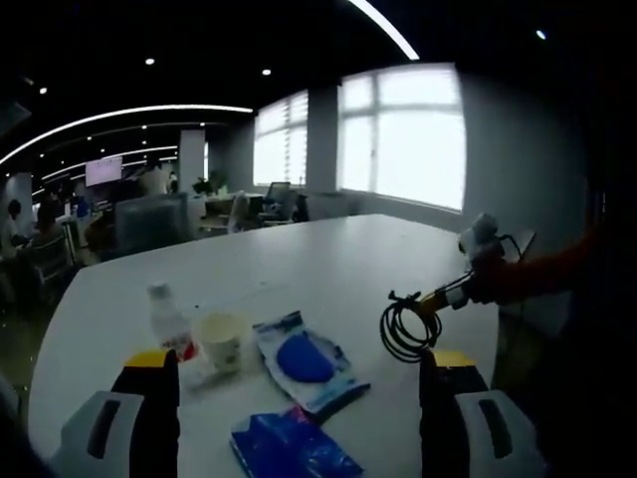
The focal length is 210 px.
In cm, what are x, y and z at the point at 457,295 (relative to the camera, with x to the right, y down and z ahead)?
(23.2, 7.2, 26.4)

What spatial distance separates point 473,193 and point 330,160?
1.922m

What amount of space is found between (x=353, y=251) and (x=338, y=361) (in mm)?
485

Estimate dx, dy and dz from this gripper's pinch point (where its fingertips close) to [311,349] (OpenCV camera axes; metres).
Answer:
(0.006, 0.112, 0.193)

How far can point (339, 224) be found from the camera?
106.0cm

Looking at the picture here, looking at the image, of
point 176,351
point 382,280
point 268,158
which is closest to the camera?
point 176,351

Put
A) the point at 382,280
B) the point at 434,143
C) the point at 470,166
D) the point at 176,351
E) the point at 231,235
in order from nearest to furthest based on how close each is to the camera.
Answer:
the point at 176,351
the point at 382,280
the point at 231,235
the point at 470,166
the point at 434,143

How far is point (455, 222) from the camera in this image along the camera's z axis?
67.55 inches

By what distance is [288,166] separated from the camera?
3534 mm

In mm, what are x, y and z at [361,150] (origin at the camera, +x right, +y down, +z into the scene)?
(681, -1264, 2448)

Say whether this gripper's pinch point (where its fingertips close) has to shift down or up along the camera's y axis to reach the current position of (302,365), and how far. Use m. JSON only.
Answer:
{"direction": "down", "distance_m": 0.126}

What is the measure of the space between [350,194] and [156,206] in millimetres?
2271

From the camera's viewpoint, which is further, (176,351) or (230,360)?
(230,360)

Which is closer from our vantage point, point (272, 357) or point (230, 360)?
point (230, 360)

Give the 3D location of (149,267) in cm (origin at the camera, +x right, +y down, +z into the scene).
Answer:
(-57.2, 6.6, 59.9)

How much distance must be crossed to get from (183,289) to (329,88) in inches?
126.44

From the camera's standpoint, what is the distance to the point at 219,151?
509.5cm

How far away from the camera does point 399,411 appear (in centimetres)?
20.5

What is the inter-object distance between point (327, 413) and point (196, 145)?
573.2 cm

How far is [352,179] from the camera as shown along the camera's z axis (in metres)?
2.669

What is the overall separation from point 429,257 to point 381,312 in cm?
39.9

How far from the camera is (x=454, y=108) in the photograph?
1393 millimetres

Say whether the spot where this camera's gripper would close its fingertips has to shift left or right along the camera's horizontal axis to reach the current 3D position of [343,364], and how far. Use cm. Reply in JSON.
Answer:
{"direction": "right", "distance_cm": 5.6}

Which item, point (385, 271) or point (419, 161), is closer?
point (385, 271)

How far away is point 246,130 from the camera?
13.819 feet

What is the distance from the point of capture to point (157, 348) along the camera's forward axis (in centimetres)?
29.2

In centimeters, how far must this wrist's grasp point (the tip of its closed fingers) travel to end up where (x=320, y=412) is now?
18.6
